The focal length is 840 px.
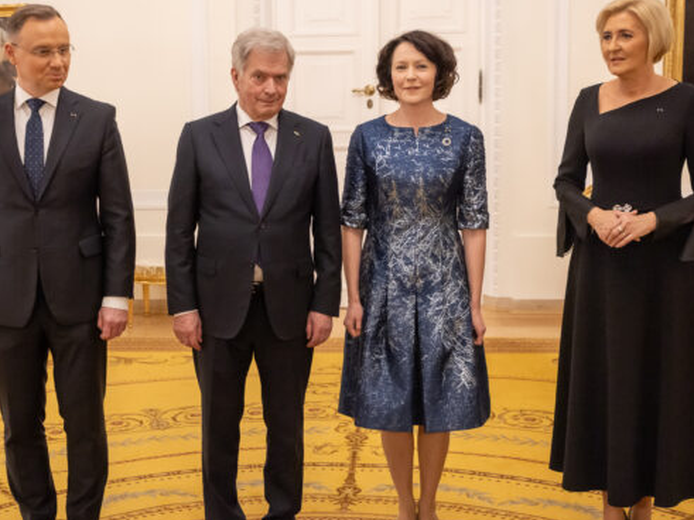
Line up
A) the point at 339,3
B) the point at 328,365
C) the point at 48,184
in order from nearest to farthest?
the point at 48,184, the point at 328,365, the point at 339,3

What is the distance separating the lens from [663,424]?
2577 millimetres

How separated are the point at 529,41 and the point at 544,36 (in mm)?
131

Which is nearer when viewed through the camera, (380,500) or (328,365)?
(380,500)

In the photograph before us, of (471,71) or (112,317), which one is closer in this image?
(112,317)

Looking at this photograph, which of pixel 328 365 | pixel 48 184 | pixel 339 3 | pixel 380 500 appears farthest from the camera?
pixel 339 3

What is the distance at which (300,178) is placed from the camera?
2.53 m

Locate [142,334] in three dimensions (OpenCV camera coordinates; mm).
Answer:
(-1509, 546, 6132)

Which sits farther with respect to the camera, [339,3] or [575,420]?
[339,3]

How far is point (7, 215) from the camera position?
2462mm

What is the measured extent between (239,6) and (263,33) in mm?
4720

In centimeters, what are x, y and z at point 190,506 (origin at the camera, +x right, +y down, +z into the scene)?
(-60, 94, 318)

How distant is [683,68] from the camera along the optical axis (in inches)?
261

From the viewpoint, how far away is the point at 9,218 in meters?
2.46

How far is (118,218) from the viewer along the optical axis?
2.55m

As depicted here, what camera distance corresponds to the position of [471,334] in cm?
268

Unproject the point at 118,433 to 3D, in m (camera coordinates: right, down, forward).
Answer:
(-1.11, 0.84, 4.02)

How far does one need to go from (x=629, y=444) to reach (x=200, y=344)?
1.36 meters

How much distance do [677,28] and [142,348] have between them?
4745 millimetres

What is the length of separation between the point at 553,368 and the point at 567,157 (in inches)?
102

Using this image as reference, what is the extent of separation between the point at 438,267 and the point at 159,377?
2.80 meters

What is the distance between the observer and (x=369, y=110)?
6881 millimetres

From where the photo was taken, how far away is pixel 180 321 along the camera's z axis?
8.22 ft
